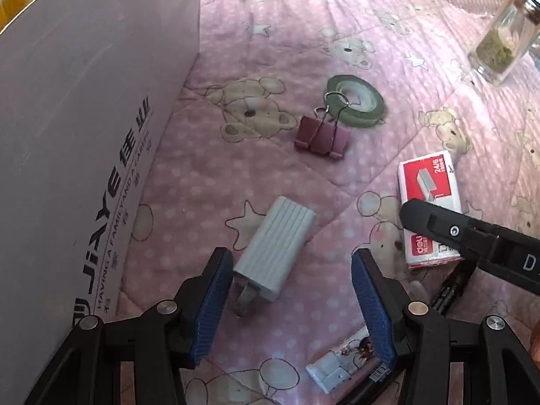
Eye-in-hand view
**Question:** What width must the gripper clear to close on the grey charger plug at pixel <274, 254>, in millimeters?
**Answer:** Around 21 mm

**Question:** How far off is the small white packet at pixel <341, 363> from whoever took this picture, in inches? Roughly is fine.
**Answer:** Around 4 in

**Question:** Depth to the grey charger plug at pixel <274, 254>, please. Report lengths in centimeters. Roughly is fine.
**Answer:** Around 12 cm

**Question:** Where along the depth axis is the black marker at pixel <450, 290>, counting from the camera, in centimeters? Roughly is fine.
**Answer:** Around 14 cm

